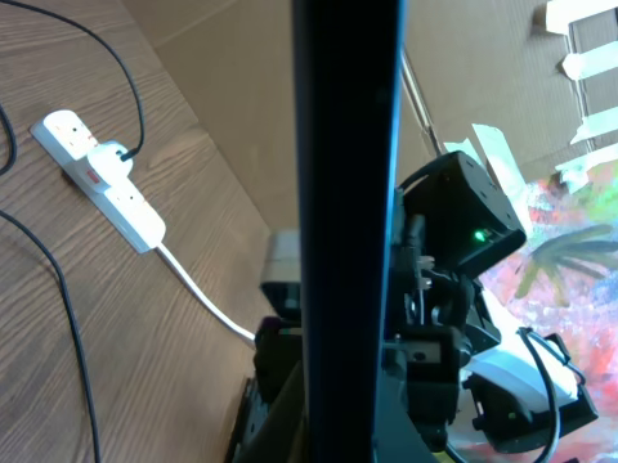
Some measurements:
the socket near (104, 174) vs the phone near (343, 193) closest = phone
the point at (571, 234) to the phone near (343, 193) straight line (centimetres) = 112.3
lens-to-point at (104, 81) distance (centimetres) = 68.0
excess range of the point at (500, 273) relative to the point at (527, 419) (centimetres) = 63.4
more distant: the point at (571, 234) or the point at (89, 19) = point at (571, 234)
